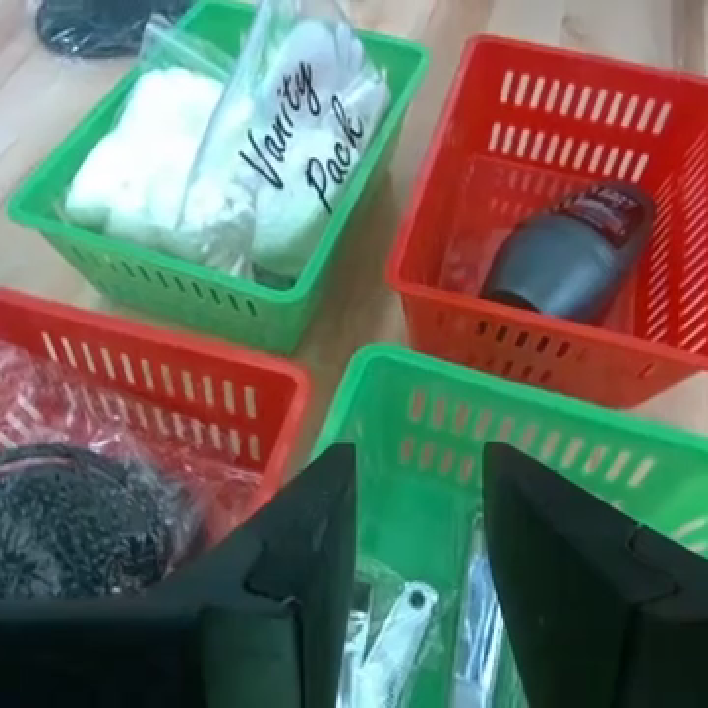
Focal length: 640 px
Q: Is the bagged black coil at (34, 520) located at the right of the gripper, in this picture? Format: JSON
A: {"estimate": false}
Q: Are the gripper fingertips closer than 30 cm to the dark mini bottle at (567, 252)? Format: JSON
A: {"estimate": true}
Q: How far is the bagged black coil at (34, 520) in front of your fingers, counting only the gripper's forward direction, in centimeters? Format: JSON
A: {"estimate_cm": 5.4}
